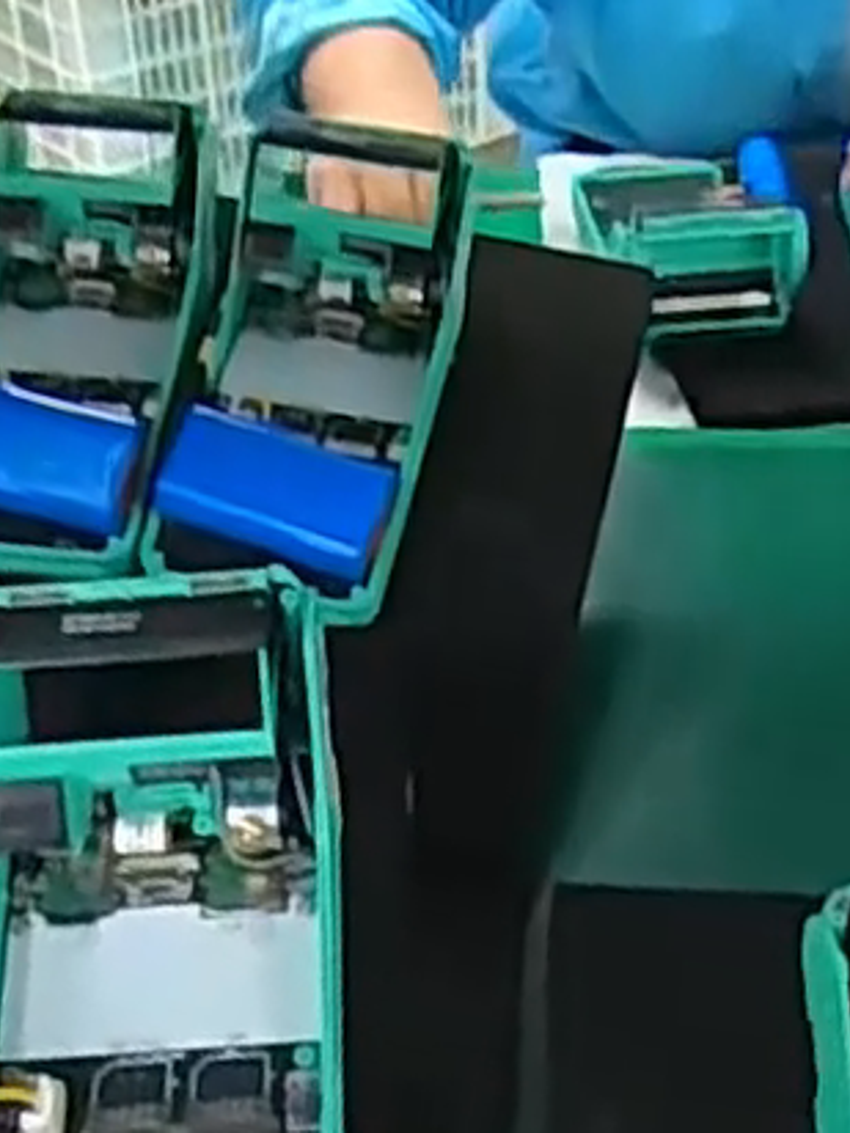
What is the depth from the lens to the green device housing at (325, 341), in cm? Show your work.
Opposite edges: (462, 151), (328, 624)
True size across the line of sight ≈ 15.4 cm
Apparent size = √((462 - 328)² + (624 - 151)²) = 492 px
Focal length ≈ 1750 px
Distance = focal length × true size / apparent size = 1750 × 15.4 / 492 = 54.8 cm
